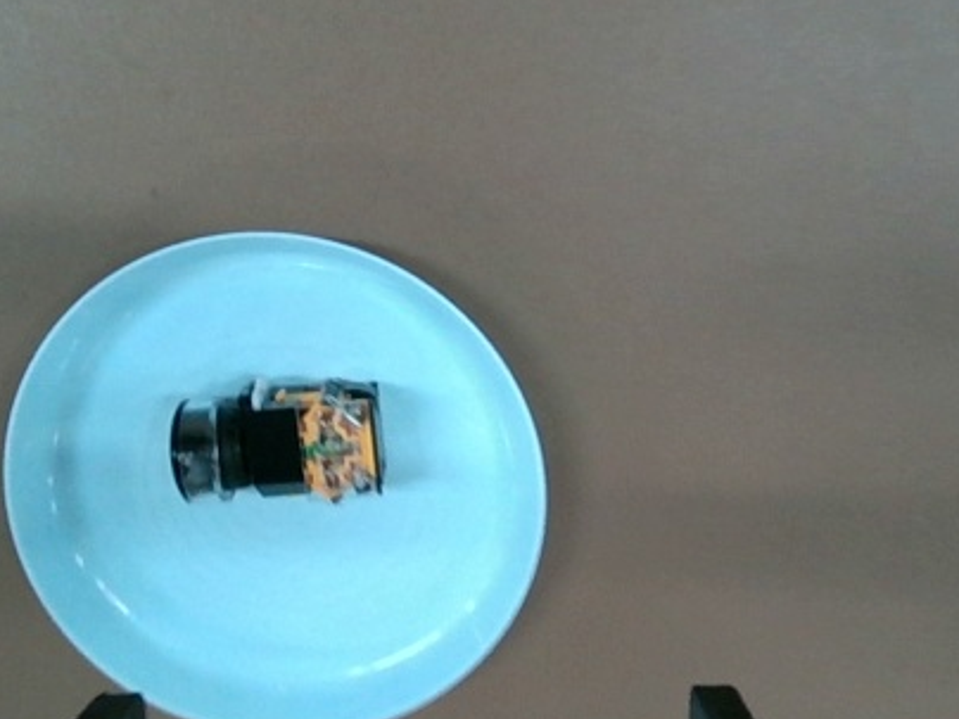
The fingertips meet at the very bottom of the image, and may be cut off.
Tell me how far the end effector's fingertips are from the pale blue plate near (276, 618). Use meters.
0.194 metres

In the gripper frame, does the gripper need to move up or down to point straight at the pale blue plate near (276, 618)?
down

